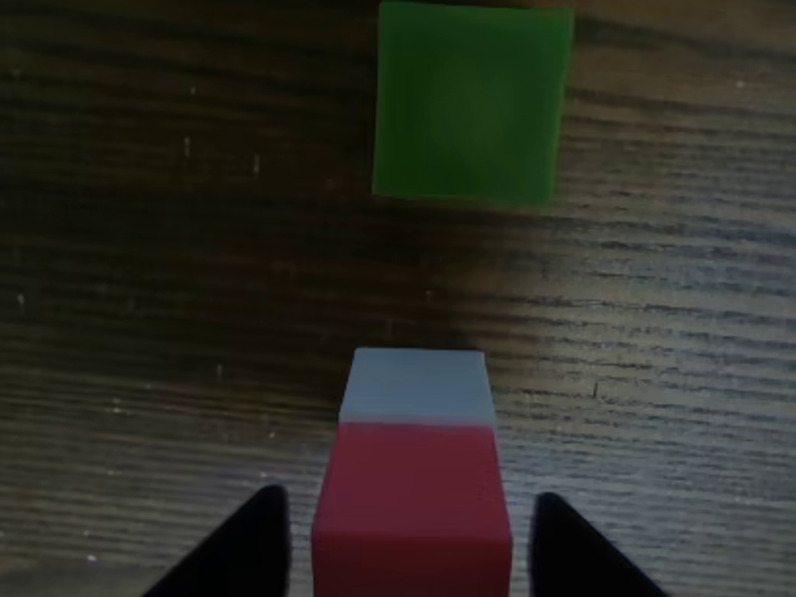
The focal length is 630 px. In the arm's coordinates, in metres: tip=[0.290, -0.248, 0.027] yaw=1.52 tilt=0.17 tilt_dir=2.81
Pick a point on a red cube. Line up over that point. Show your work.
Red cube: pixel (411, 549)
Where the gripper would land: (402, 530)
Error right in the picture: about 0.002 m
Error up in the picture: about 0.009 m (measured in the arm's xy plane; from this camera angle, the point appears below the landing spot)
Picture right, in the arm's axes = (cos(yaw), sin(yaw)) = (cos(1.52), sin(1.52)) = (0.051, 0.999)
Picture up, in the arm's axes = (-sin(yaw), cos(yaw)) = (-0.999, 0.051)
Move = error right * picture right + error up * picture up = 0.002 * (0.051, 0.999) + 0.009 * (-0.999, 0.051) = (-0.009, 0.002) m
Target = tip + move = (0.290, -0.248) + (-0.009, 0.002) = (0.281, -0.246) m
Distance to move = sqrt((-0.009)^2 + 0.002^2) = 0.009 m
Lined up to begin with (within 0.02 m)? 0.009 < 0.02, so yes
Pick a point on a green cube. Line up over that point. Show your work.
Green cube: pixel (473, 102)
Where the gripper would land: (402, 530)
Error right in the picture: about 0.010 m
Error up in the picture: about 0.062 m
Picture right, in the arm's axes = (cos(yaw), sin(yaw)) = (cos(1.52), sin(1.52)) = (0.051, 0.999)
Picture up, in the arm's axes = (-sin(yaw), cos(yaw)) = (-0.999, 0.051)
Move = error right * picture right + error up * picture up = 0.010 * (0.051, 0.999) + 0.062 * (-0.999, 0.051) = (-0.061, 0.013) m
Target = tip + move = (0.290, -0.248) + (-0.061, 0.013) = (0.229, -0.235) m
Distance to move = sqrt((-0.061)^2 + 0.013^2) = 0.062 m
Lined up to begin with (within 0.02 m)? 0.062 >= 0.02, so no
